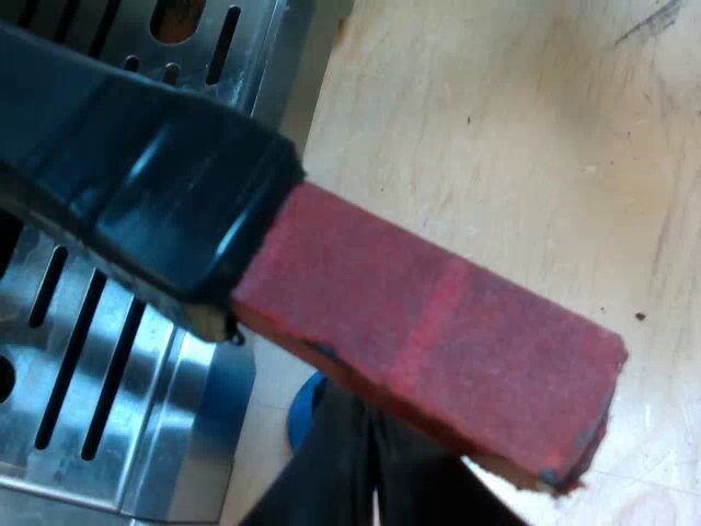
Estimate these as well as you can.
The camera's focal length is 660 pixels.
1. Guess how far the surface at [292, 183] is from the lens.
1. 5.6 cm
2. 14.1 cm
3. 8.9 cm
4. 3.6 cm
3. 8.9 cm
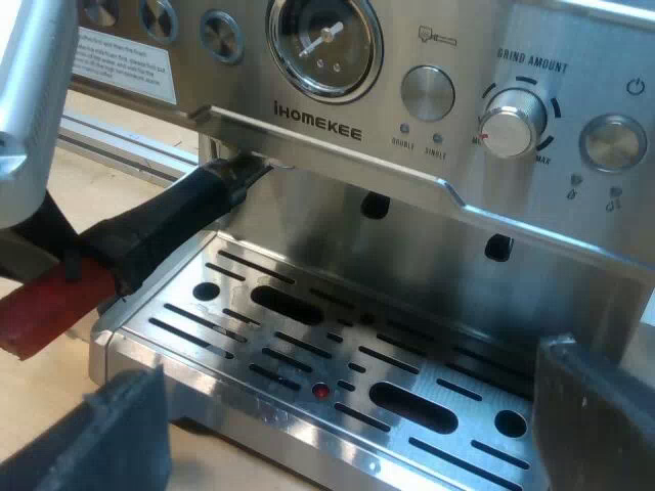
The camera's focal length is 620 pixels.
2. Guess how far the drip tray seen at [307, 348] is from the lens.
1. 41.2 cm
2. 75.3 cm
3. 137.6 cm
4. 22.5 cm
1. 41.2 cm
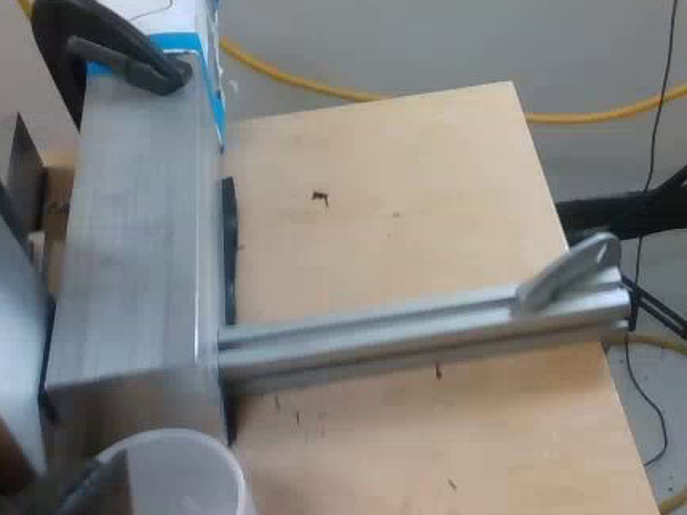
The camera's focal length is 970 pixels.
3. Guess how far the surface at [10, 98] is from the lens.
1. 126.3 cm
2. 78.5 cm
1. 126.3 cm
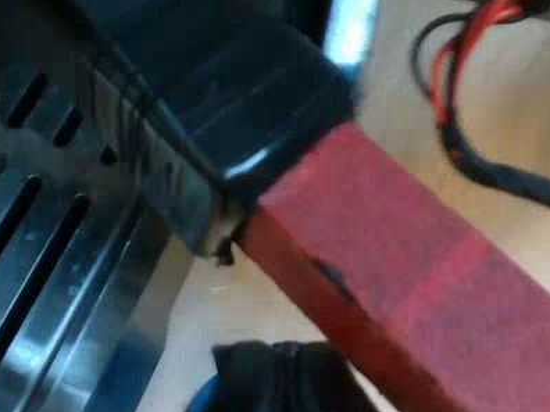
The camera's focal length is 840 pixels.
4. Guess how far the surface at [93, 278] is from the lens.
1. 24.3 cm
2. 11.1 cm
1. 24.3 cm
